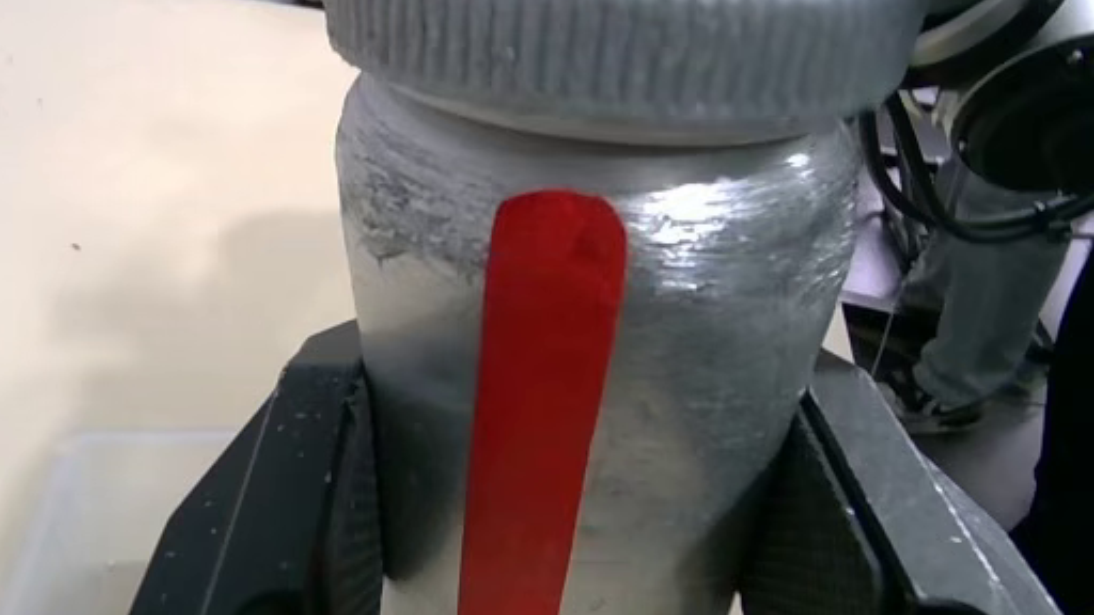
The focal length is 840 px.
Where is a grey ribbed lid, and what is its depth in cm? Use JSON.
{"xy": [787, 41], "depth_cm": 5.4}
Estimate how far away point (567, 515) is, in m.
0.068
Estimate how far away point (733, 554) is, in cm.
7.8
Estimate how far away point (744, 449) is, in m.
0.069
